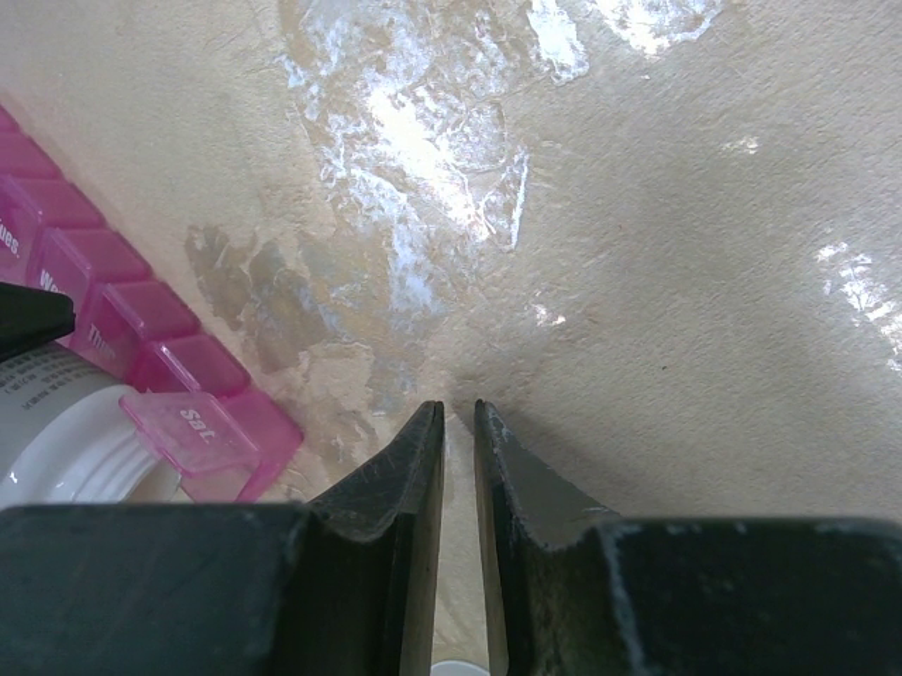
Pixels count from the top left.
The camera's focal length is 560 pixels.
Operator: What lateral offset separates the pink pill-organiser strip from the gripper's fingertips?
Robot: left: 10.4 centimeters
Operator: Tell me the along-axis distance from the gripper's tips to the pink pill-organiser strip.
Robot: about 3.5 centimeters
